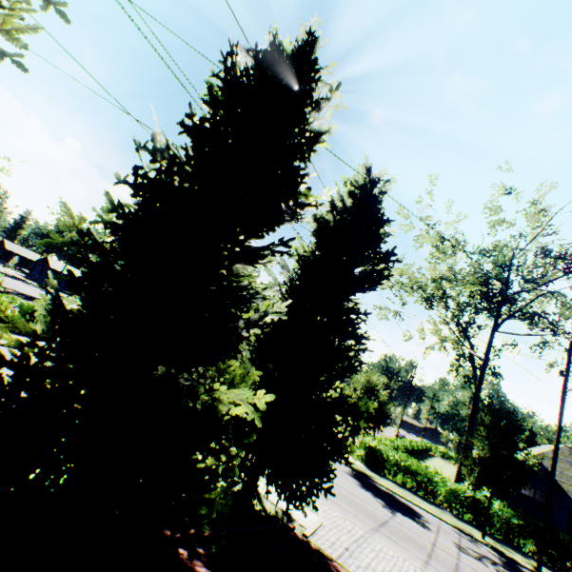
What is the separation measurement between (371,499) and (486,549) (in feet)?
20.4

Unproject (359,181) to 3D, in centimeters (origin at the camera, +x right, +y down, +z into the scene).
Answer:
(281, -407, 1157)

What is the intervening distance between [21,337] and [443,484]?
27354mm

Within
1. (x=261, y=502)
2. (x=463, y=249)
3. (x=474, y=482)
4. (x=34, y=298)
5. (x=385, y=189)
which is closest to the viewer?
(x=261, y=502)

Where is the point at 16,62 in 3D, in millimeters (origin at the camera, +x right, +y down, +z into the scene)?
(-3096, -2585, 3461)

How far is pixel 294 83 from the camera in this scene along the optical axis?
610 centimetres

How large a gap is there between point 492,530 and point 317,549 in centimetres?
1674

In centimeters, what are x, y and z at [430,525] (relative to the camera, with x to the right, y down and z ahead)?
(717, 1182, 1534)

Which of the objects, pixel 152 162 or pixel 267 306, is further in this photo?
pixel 267 306

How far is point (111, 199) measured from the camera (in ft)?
16.6

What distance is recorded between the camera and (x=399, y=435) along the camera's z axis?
2305 inches

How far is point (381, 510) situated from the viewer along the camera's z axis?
14.4m

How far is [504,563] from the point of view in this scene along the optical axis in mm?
14433

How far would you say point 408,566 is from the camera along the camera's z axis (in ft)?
32.7

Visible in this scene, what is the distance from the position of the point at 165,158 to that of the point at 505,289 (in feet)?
82.2

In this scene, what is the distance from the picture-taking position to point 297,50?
6563 millimetres

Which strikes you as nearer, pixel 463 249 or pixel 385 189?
pixel 385 189

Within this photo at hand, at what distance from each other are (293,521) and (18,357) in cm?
888

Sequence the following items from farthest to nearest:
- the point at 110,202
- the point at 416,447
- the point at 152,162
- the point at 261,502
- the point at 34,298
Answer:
the point at 416,447, the point at 34,298, the point at 261,502, the point at 152,162, the point at 110,202

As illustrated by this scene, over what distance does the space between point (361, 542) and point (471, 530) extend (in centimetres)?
1188

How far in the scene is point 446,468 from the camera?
4787 centimetres

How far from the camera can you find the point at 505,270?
72.3ft

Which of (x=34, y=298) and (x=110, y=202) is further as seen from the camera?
(x=34, y=298)
